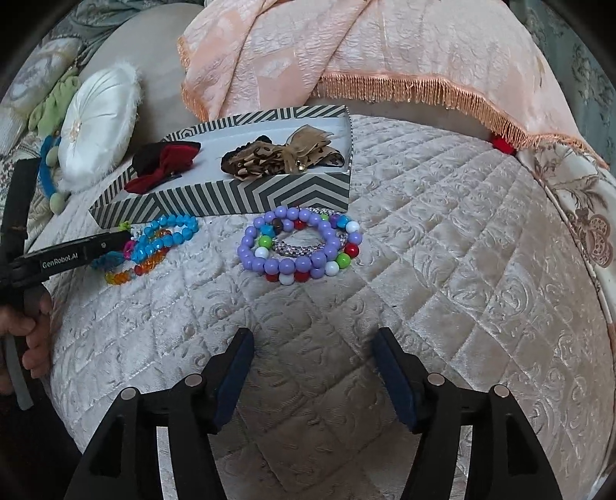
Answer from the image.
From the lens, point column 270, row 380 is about 0.097 metres away.
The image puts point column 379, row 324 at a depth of 0.110 metres.
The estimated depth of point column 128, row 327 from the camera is 0.117 metres.
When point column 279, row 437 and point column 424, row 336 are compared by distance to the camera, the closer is point column 279, row 437.
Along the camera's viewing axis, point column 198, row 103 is 0.343 metres out.
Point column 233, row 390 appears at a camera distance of 0.075 metres.
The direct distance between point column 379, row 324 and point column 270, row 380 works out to 0.058 metres.
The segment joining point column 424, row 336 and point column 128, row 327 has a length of 0.172 metres.
